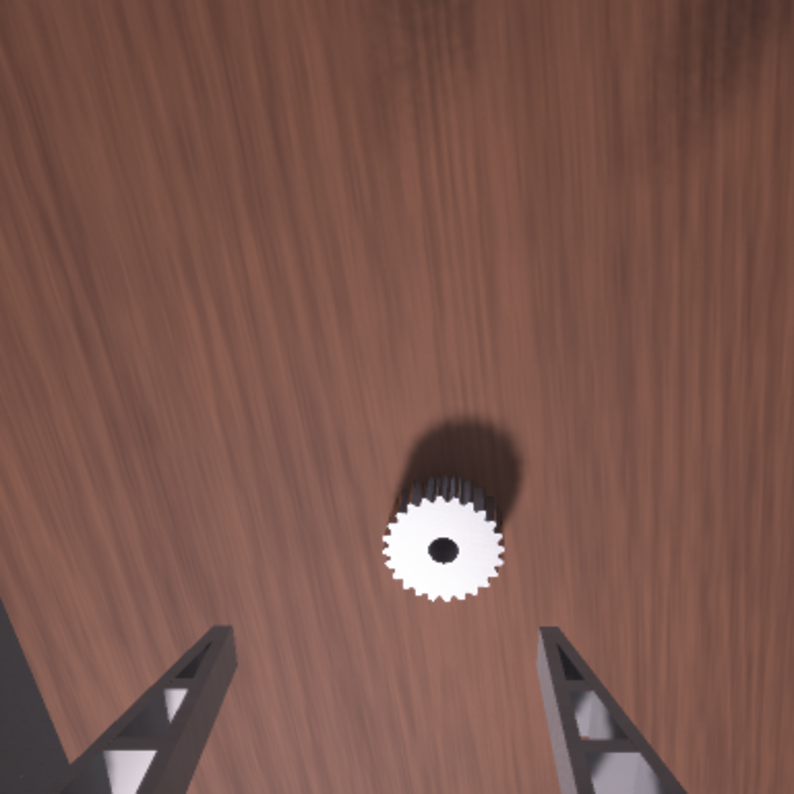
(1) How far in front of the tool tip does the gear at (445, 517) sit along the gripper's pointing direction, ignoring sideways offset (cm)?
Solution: 6.1 cm
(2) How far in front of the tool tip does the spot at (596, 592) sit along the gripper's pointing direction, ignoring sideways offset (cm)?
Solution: 7.4 cm
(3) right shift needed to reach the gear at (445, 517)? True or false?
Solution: true
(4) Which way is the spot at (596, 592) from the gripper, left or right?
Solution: right
